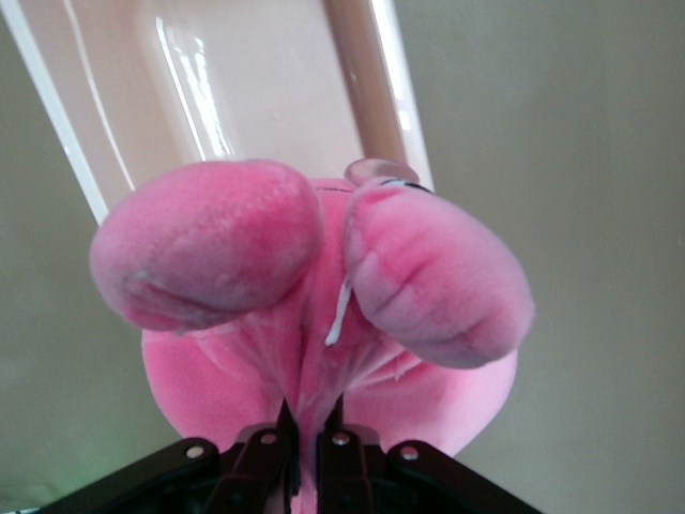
In three-dimensional space, how far apart are the spot at column 237, row 250 and the spot at column 271, row 180? -> approximately 0.031m
Camera-to-spot at column 32, row 485 range? -> approximately 0.586m
Any toy in view? -> yes
Compared with the box located at column 269, row 87, is the spot at column 389, row 317 farther from the camera? -> no
